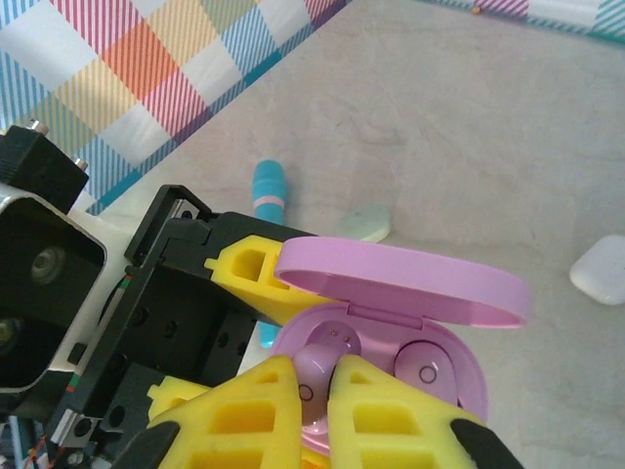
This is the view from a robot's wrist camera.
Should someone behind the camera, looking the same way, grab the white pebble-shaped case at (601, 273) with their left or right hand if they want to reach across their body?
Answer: Left
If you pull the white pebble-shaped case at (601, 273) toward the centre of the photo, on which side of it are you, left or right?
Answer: Left
